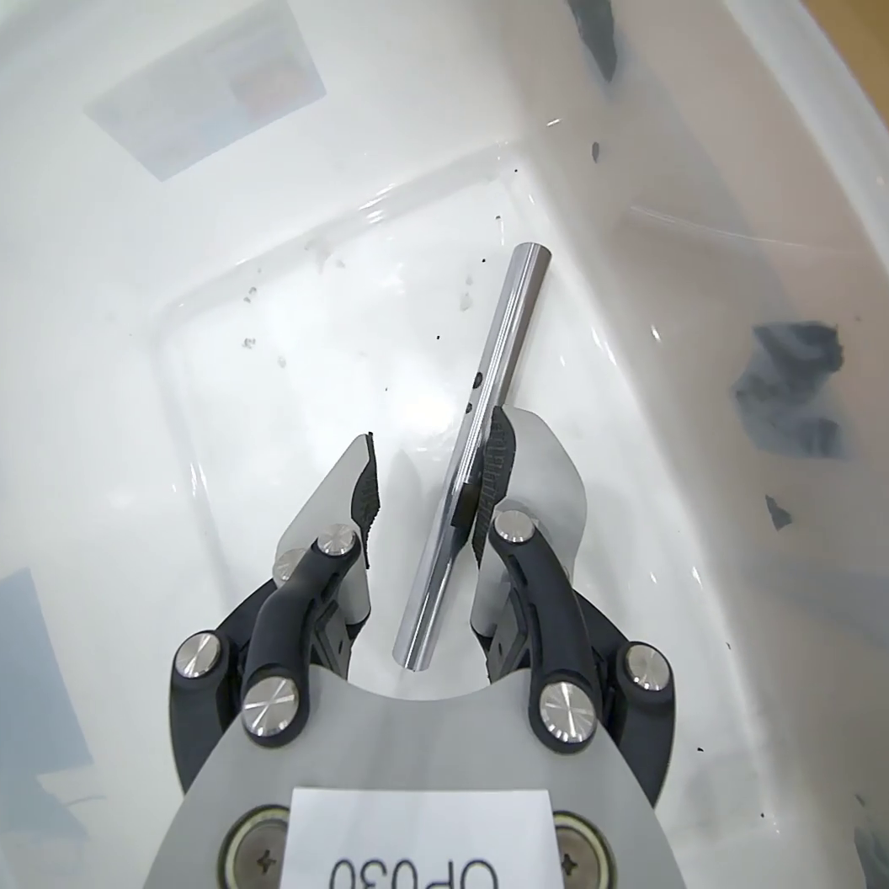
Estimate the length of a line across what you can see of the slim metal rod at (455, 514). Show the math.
Real size ~ 15.8 cm
Endpoints: (409, 670), (538, 244)
Apparent size = sqrt((538 - 409)**2 + (670 - 244)**2) = 445 px
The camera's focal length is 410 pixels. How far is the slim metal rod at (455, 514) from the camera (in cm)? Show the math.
Distance = focal length * real size / apparent size = 410 * 15.8 / 445 = 14.6 cm
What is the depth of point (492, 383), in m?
0.14
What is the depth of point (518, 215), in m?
0.15
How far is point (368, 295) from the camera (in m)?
0.16
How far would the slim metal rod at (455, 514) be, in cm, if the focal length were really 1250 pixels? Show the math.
Distance = focal length * real size / apparent size = 1250 * 15.8 / 445 = 44.4 cm
